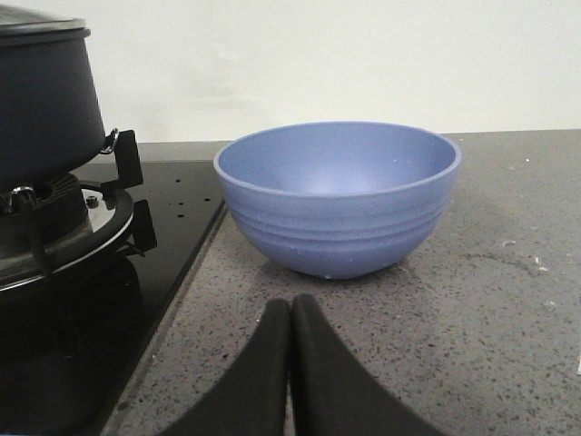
[request] Is the pot at (x=41, y=101) left or right of the gripper, and by how much (cm)? Count right as positive.
[reply] -14.8
[request] If the gripper moves 30 cm in the direction it points, is it still short of the pot at (x=41, y=101), or not?
[reply] No.
[request] how much up/down does the arm need to go, in the gripper's own frame, to face the pot at (x=41, y=101) straight on
Use cm. Count up as positive.
[reply] 3.7
